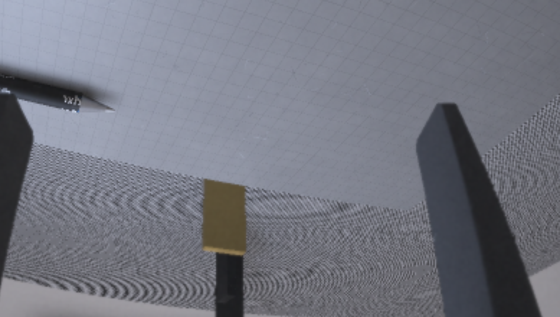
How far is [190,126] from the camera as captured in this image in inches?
16.73

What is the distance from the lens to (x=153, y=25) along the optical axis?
320 millimetres

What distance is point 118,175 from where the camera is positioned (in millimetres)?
2323

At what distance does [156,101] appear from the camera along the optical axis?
15.46 inches

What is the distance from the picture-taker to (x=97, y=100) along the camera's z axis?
38.6cm

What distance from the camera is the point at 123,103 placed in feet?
1.285

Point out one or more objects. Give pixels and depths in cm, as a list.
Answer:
- marker (39,92): 35.3 cm

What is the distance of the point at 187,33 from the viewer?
0.330 meters

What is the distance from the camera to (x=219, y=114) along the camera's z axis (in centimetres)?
41.3
